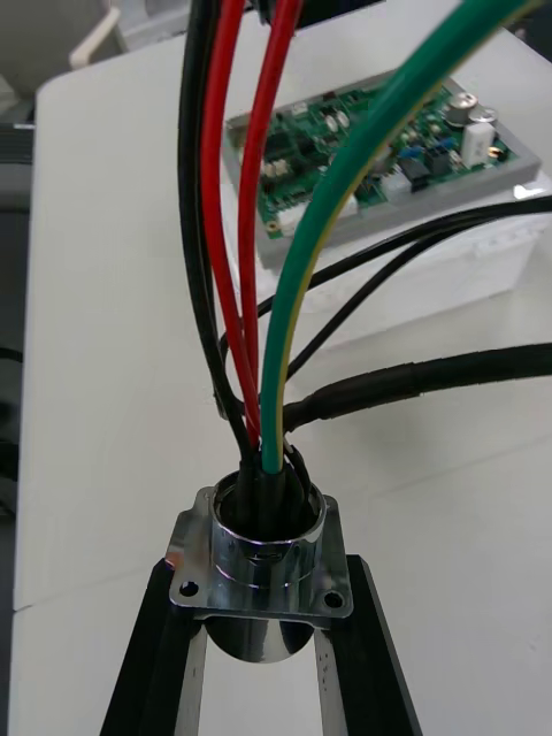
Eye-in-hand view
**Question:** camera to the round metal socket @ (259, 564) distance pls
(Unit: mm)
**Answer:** Maybe 94 mm.

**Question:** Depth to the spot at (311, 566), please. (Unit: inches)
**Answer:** The depth is 3.9 in.

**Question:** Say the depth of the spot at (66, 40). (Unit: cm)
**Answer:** Around 111.7 cm.

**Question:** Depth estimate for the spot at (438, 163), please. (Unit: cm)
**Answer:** Close to 29.6 cm.

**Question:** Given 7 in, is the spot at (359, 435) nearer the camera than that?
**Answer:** nope

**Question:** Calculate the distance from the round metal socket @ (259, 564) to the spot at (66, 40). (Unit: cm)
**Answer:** Straight line: 143.1 cm.

